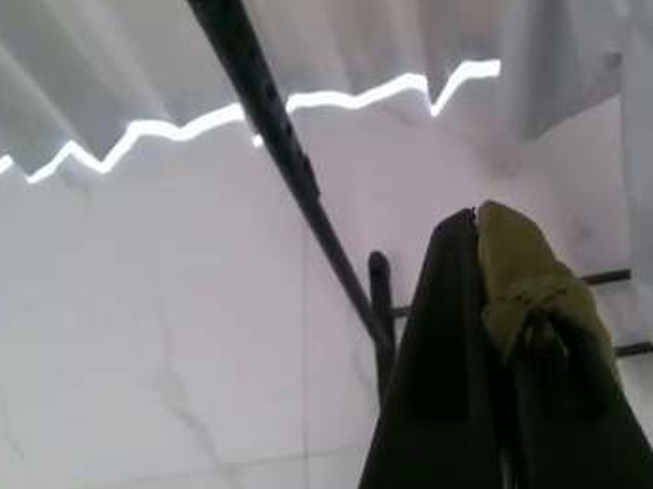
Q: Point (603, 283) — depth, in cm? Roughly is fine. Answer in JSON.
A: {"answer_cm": 105}
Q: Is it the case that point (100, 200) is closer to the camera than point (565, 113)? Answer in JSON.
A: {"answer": false}
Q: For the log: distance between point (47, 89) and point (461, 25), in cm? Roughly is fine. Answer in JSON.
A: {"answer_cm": 89}
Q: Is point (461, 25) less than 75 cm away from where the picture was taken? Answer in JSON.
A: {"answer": false}
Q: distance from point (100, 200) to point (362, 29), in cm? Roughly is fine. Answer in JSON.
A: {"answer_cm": 71}
